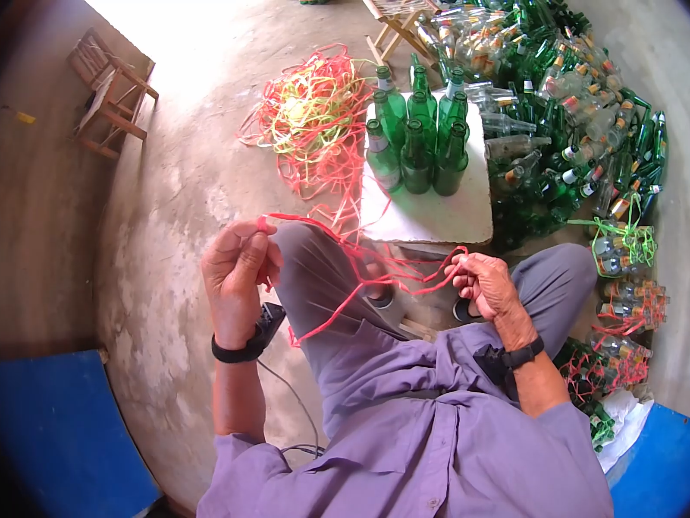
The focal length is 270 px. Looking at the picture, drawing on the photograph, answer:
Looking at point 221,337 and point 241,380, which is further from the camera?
point 241,380

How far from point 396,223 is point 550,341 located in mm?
430

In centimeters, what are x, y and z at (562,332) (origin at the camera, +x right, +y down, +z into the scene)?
(36.0, 12.4, 32.2)

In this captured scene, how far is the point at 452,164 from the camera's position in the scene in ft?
1.498

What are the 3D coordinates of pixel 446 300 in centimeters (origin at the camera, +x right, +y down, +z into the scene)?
(32.4, 13.3, 80.0)

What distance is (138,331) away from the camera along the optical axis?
1.035 m

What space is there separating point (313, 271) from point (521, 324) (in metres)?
0.327

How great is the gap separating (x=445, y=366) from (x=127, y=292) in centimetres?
159.0

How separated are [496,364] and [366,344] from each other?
22.1cm

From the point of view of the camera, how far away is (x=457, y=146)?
41.8 centimetres

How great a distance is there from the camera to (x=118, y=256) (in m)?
1.140

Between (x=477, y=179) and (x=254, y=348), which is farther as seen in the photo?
(x=477, y=179)

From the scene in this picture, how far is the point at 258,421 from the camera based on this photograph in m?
0.343

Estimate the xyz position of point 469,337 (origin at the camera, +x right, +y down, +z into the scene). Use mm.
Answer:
(231, 149, 445)

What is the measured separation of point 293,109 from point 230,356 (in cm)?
92.2

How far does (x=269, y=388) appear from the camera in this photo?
865 millimetres

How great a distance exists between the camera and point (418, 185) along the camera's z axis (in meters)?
0.588

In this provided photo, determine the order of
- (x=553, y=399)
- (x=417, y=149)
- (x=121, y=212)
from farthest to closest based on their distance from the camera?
1. (x=121, y=212)
2. (x=417, y=149)
3. (x=553, y=399)

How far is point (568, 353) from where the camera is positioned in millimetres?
548

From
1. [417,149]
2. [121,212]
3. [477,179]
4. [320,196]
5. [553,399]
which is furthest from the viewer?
[121,212]

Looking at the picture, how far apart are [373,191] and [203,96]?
1228mm

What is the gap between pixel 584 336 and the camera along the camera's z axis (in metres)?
0.653
